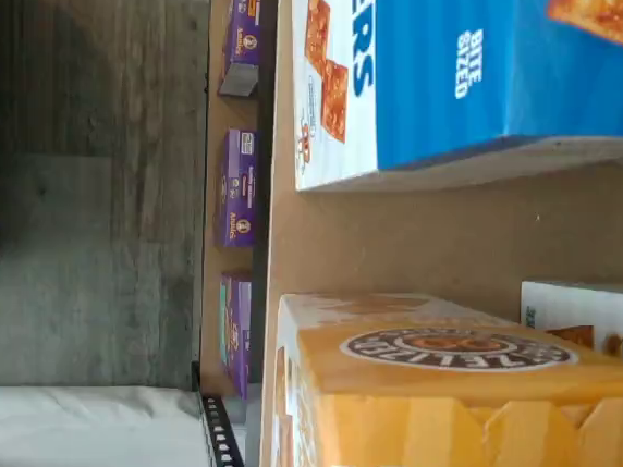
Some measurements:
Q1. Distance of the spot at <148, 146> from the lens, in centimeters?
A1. 100.8 cm

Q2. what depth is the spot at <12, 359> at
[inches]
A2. 38.0 in

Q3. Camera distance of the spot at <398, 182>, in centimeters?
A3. 25.9 cm

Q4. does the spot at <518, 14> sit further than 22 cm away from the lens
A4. No

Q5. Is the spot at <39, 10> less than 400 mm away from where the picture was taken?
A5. No

